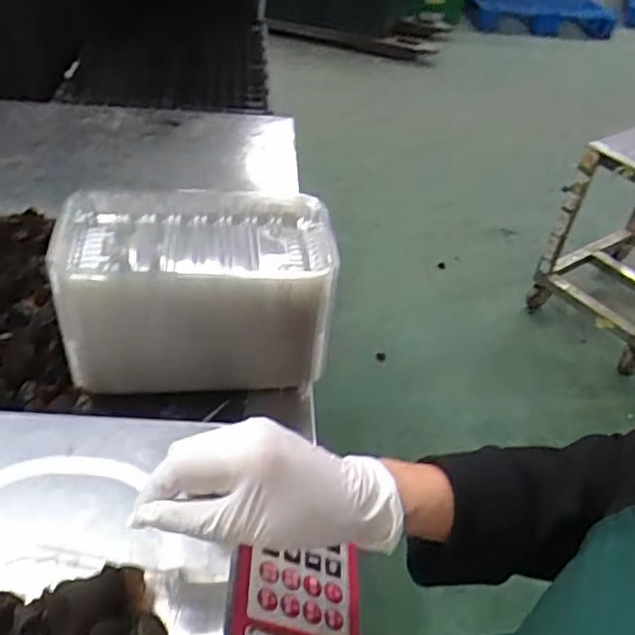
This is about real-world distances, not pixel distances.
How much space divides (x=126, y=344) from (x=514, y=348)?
167.1 cm

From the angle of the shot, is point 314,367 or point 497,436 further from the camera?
point 497,436

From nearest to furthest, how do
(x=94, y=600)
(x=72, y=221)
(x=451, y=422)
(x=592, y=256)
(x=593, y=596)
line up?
(x=593, y=596)
(x=94, y=600)
(x=72, y=221)
(x=451, y=422)
(x=592, y=256)

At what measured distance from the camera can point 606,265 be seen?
7.490 feet

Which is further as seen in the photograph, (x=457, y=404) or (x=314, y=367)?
(x=457, y=404)

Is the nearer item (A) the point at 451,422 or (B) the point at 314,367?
(B) the point at 314,367

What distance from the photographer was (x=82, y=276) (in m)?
0.517

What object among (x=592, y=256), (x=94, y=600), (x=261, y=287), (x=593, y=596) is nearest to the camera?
(x=593, y=596)

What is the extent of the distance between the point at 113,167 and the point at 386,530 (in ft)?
2.713

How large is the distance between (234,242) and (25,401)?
0.809ft

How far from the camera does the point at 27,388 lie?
58.6 cm

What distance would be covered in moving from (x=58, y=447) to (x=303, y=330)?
0.239m

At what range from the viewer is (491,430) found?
1.891 meters

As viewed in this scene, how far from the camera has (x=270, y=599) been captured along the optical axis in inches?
16.16

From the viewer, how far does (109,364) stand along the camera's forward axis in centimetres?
57.2

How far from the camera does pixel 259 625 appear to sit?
39.4 cm

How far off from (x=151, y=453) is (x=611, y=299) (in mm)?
2155

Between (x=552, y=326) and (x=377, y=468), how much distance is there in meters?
1.923

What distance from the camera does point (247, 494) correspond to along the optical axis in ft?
1.033

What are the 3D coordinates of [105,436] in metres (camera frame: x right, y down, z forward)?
(-0.151, 0.085, 0.455)

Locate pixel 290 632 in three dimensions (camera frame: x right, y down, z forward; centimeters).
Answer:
(-1.7, 19.9, 40.4)

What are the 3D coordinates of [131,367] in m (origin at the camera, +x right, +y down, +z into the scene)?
(-0.169, 0.045, 0.579)

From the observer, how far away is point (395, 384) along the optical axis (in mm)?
1880
